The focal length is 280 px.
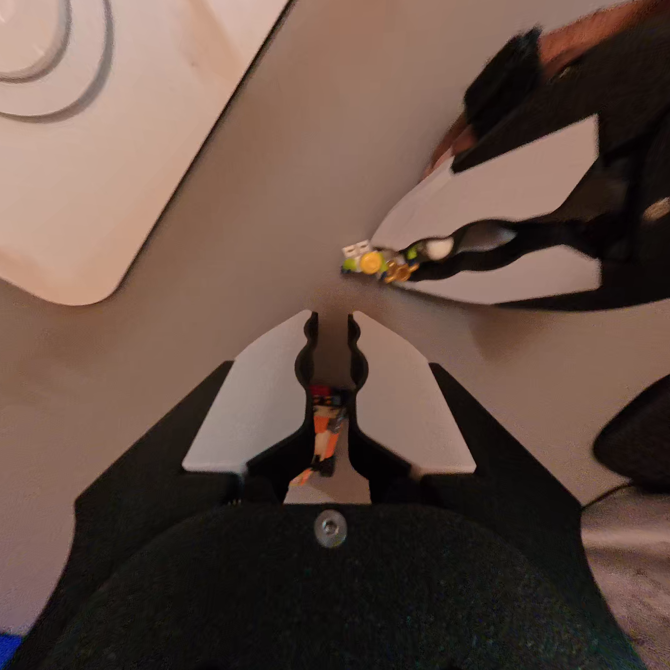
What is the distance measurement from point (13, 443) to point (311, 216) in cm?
26.2

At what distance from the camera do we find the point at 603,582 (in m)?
0.31

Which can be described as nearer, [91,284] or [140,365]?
[91,284]

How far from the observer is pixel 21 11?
0.10 meters

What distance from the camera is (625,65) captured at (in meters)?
0.07

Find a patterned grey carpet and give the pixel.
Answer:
(631, 565)

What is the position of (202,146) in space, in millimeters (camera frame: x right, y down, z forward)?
(-66, -93, 139)

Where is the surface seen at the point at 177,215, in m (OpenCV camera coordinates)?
(-0.084, -0.064, 0.150)

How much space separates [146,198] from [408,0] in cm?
15.1

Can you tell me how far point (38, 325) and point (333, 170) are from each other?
0.635ft

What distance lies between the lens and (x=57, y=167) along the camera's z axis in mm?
132

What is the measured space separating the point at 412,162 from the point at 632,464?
1.162ft

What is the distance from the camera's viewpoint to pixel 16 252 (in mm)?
144

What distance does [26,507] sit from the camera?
22.8 cm

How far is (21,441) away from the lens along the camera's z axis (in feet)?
0.66

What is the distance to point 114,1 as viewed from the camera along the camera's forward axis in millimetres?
111

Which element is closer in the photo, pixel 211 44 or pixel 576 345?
pixel 211 44

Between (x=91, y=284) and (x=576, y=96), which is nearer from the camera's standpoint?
(x=576, y=96)
